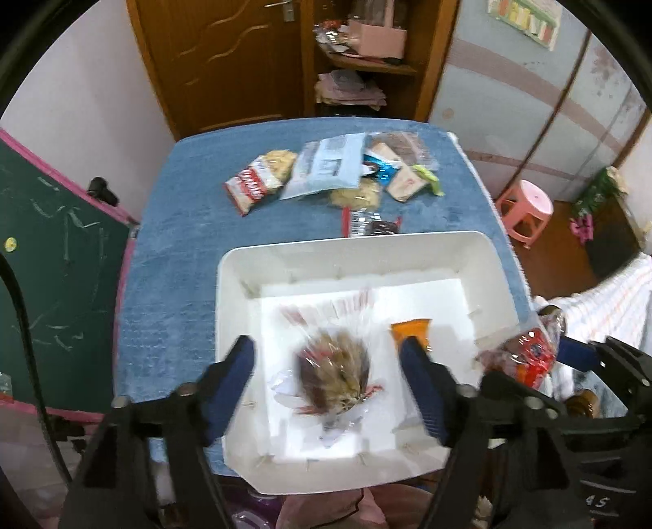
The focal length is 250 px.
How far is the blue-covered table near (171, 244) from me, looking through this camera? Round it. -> 35 cm.
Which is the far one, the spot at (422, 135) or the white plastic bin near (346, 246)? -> The spot at (422, 135).
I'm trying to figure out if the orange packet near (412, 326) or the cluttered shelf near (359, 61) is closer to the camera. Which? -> The orange packet.
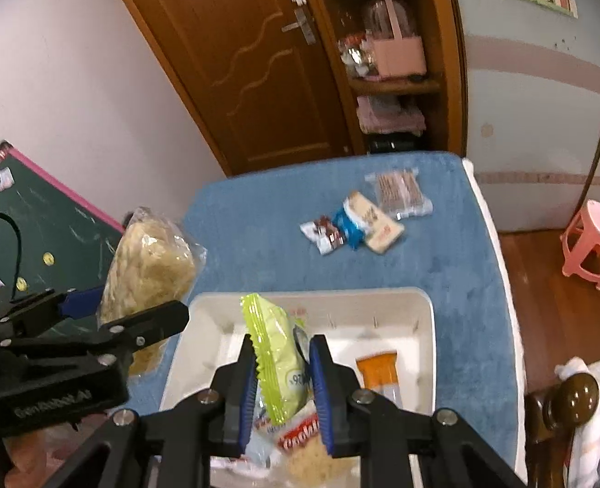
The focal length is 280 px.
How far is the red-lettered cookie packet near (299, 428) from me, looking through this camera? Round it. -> 25 cm.
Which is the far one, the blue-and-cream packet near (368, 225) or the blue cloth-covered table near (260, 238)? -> The blue cloth-covered table.
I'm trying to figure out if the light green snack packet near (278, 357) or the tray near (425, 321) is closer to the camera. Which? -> The light green snack packet.
